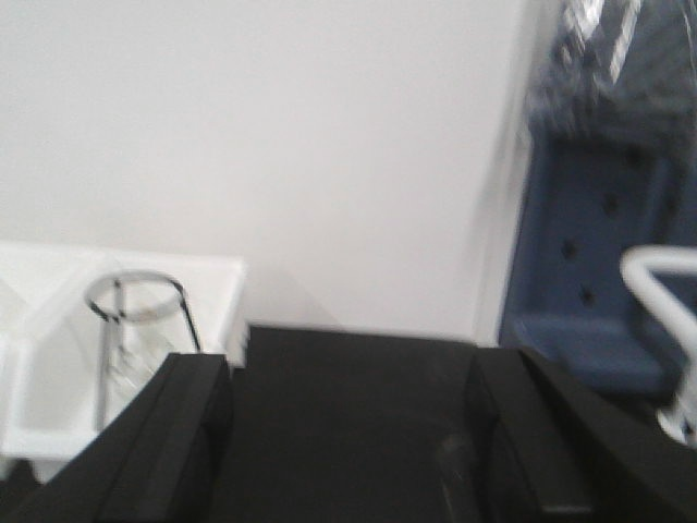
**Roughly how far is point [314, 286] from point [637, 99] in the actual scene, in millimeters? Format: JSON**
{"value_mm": 411}

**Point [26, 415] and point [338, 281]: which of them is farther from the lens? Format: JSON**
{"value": "point [338, 281]"}

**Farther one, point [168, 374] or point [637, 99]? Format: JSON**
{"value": "point [637, 99]"}

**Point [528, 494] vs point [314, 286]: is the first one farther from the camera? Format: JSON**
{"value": false}

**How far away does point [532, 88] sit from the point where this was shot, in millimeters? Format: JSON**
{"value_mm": 541}

